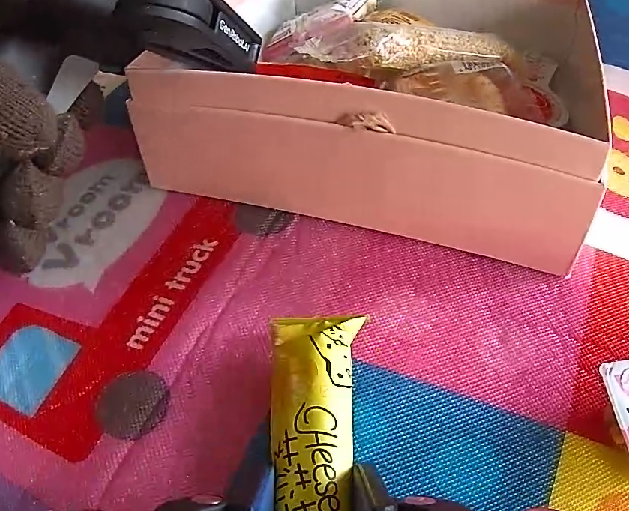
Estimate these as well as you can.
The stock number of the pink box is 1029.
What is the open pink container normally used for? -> Holding or storing things
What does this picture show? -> A gripper's view of a narrow yellow snack packet over a colourful printed mat, with an open pink box of packaged items behind it and another gripper at the upper left.
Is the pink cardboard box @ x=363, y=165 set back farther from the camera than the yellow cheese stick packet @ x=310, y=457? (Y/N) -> Y.
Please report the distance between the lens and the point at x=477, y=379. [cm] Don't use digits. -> Nineteen centimetres.
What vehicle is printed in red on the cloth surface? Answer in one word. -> Truck
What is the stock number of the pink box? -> 1029
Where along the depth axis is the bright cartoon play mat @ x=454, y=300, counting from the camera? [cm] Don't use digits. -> Twenty-two centimetres.
